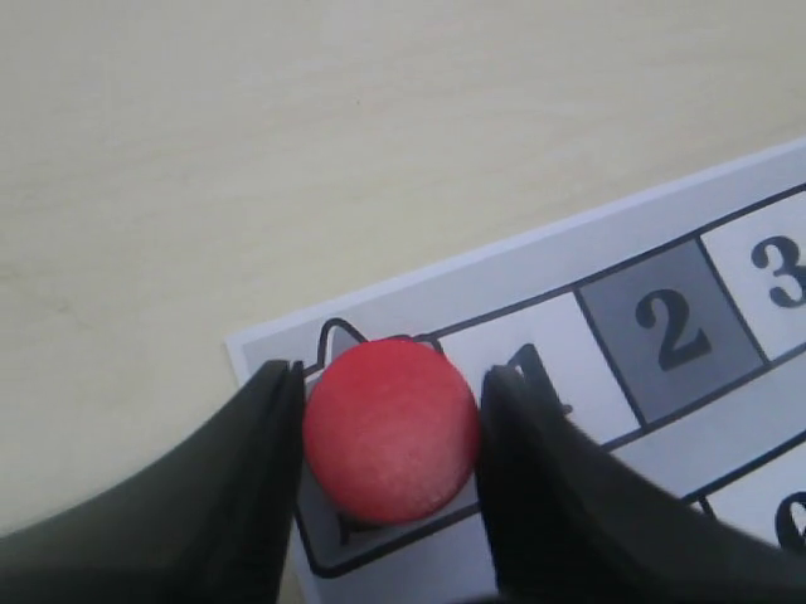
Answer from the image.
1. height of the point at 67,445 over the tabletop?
approximately 0.0 cm
